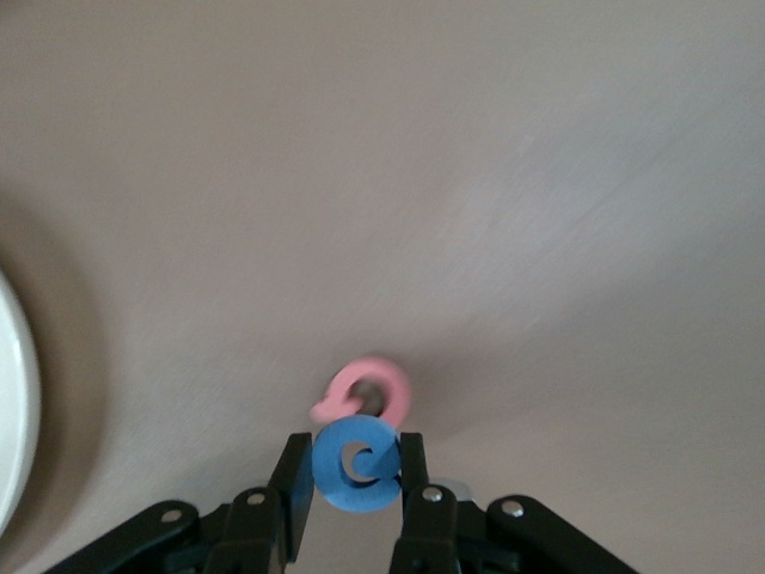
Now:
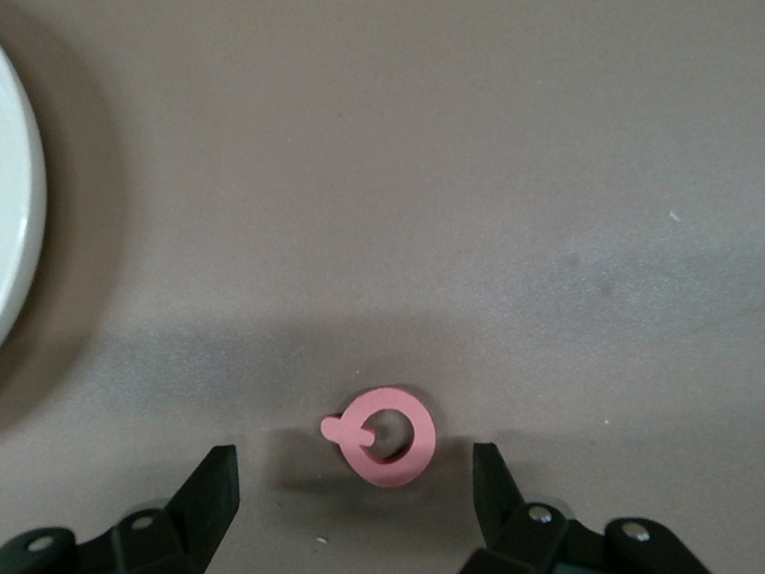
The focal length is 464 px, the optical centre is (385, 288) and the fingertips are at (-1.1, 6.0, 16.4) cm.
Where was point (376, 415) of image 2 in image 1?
[355, 386]
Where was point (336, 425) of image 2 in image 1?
[324, 407]
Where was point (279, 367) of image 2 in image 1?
[265, 381]
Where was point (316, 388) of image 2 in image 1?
[300, 384]
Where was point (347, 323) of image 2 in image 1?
[304, 326]
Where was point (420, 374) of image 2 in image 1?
[376, 342]
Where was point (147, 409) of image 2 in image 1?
[174, 455]
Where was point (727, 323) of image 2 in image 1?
[597, 209]
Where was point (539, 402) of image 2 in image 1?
[472, 329]
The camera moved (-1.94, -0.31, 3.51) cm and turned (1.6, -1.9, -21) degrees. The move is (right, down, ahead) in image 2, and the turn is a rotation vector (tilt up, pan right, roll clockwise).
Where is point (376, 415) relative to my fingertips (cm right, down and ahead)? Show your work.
Same point in image 1: (355, 386)
Lens distortion: small
Without the rotation = (355, 386) rotated by (-1.6, 1.9, 21) degrees = (334, 384)
Disparity in x = 334 − 376 = -42 px
Pixels from centre = 334 − 385 = -51 px
Depth = (focal length × move right − pixels from centre × move ahead) / disparity = (464 × (-1.94) − (-51) × 3.51) / (-42) = (-900.16 − (-179.01)) / (-42) = -721.15 / (-42) = 17.2 cm
Right of the camera = (x − centre x) × depth / focal length = (376 − 385) × 17.2 / 464 = -0.3 cm
Down from the camera = (y − centre y) × depth / focal length = (415 − 288) × 17.2 / 464 = 4.7 cm
Offset = (right, down, depth) − fingertips = (-0.3, 4.7, 17.2) − (-1.1, 6.0, 16.4) = (0.8, -1.3, 0.8) cm
If I closed now, would that point be between the fingertips? maybe
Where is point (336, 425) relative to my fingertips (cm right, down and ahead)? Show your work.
Same point in image 1: (324, 407)
Lens distortion: small
Without the rotation = (324, 407) rotated by (-1.6, 1.9, 21) degrees = (298, 393)
Disparity in x = 298 − 336 = -38 px
Pixels from centre = 298 − 385 = -87 px
Depth = (focal length × move right − pixels from centre × move ahead) / disparity = (464 × (-1.94) − (-87) × 3.51) / (-38) = (-900.16 − (-305.37)) / (-38) = -594.79 / (-38) = 15.7 cm
Right of the camera = (x − centre x) × depth / focal length = (336 − 385) × 15.7 / 464 = -1.7 cm
Down from the camera = (y − centre y) × depth / focal length = (425 − 288) × 15.7 / 464 = 4.6 cm
Offset = (right, down, depth) − fingertips = (-1.7, 4.6, 15.7) − (-1.1, 6.0, 16.4) = (-0.6, -1.4, -0.7) cm
If I closed now, would that point be between the fingertips? maybe
